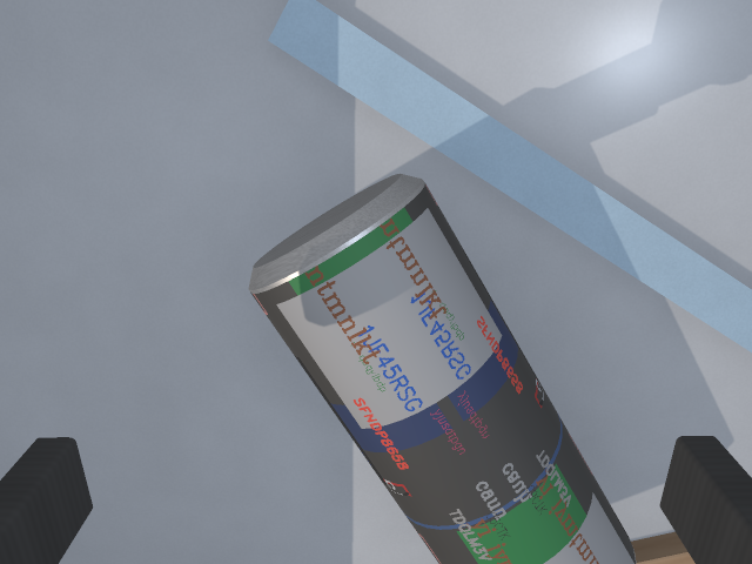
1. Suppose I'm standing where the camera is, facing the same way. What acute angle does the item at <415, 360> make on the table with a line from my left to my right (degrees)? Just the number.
59
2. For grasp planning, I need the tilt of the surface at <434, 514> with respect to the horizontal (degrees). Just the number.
29
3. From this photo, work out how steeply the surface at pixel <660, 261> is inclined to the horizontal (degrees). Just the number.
0
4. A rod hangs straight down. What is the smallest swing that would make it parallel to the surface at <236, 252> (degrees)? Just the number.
90
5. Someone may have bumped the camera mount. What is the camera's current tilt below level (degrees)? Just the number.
73
